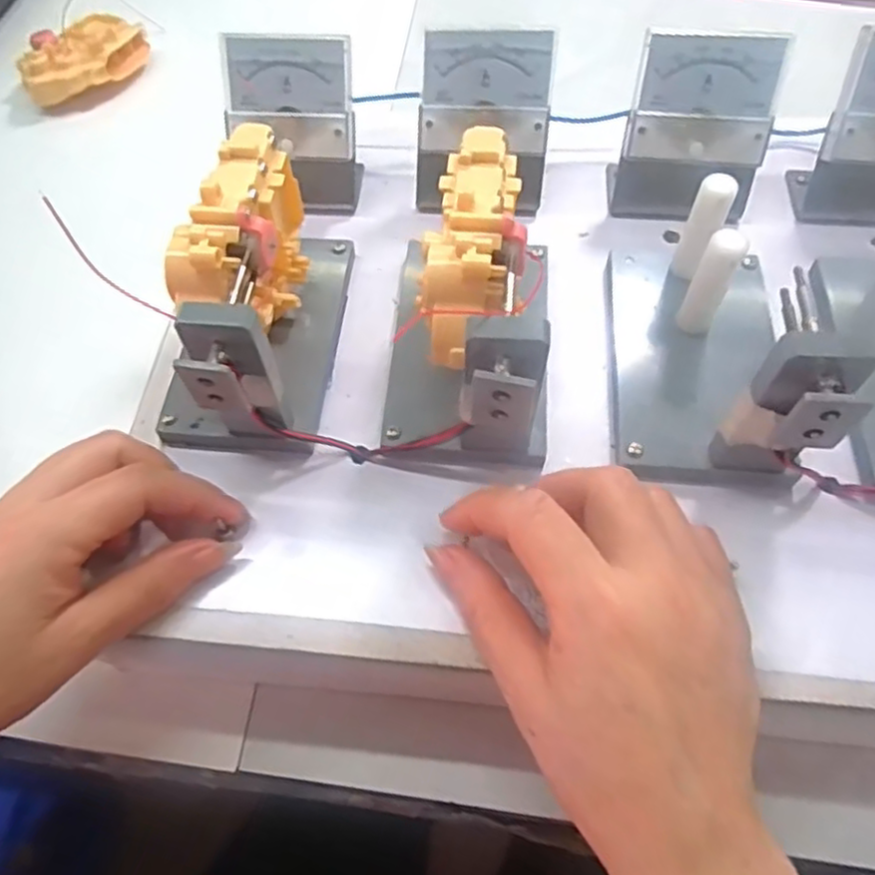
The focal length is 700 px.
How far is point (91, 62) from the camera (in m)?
0.526
